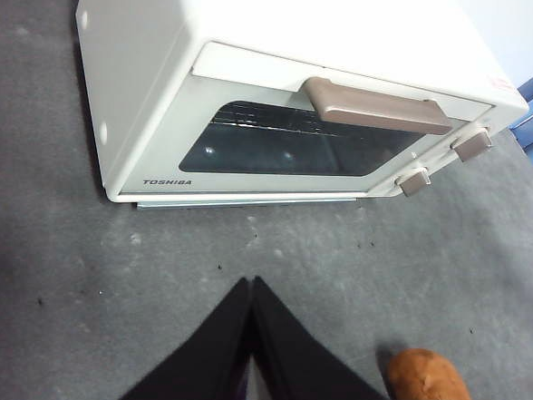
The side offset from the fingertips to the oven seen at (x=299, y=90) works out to 29 millimeters right.
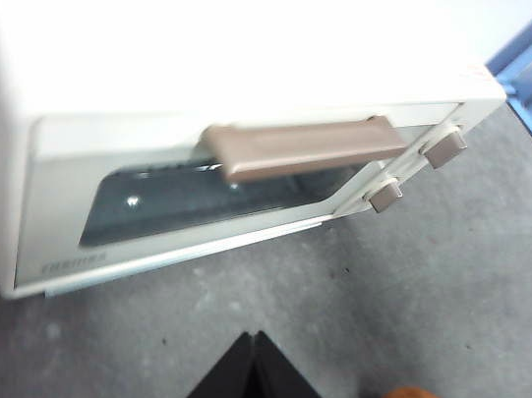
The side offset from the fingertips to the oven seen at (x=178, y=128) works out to 35 millimeters left.
